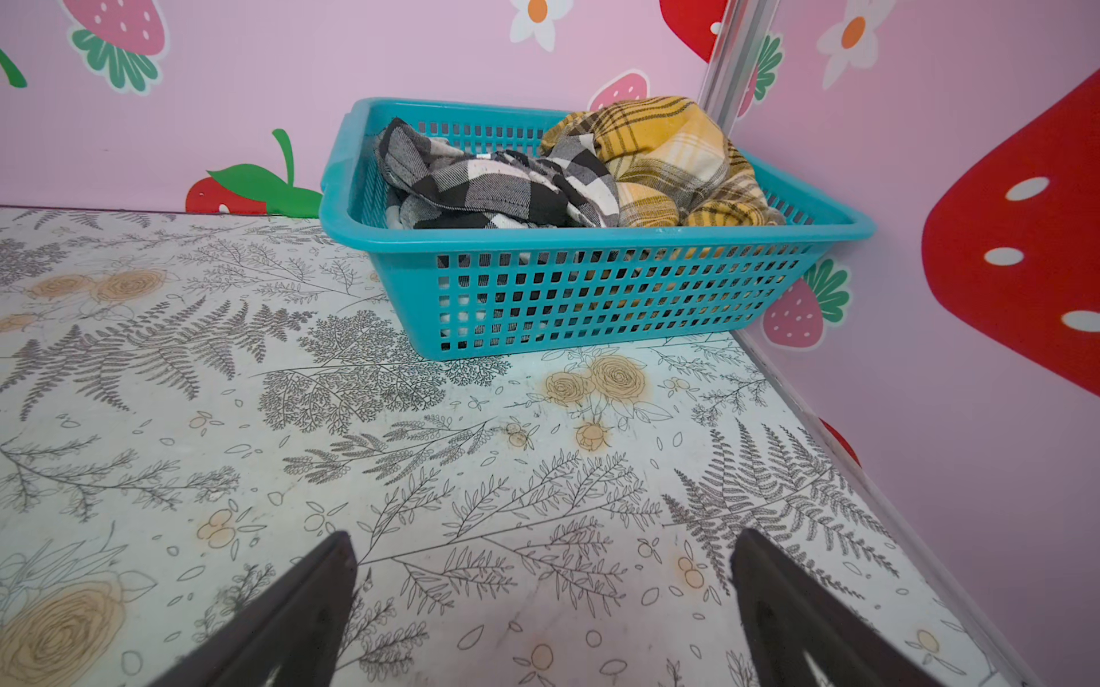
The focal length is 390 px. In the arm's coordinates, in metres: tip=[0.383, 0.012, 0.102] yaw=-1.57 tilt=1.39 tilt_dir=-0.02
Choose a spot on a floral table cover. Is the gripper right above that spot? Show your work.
Floral table cover: pixel (231, 416)
Going straight down, the gripper lands at: (511, 675)
Error right in the image ≈ -0.164 m
Error up in the image ≈ 0.104 m
Image right, in the arm's axes = (cos(yaw), sin(yaw)) = (cos(-1.57), sin(-1.57)) = (0.001, -1.000)
Image up, in the arm's axes = (-sin(yaw), cos(yaw)) = (1.000, 0.001)
Move = error right * image right + error up * image up = -0.164 * (0.001, -1.000) + 0.104 * (1.000, 0.001) = (0.104, 0.164) m
New position = tip + move = (0.383, 0.012) + (0.104, 0.164) = (0.487, 0.176) m
Distance to move = sqrt(0.104^2 + 0.164^2) = 0.194 m
Lined up (within 0.02 m)? 0.194 >= 0.02, so no
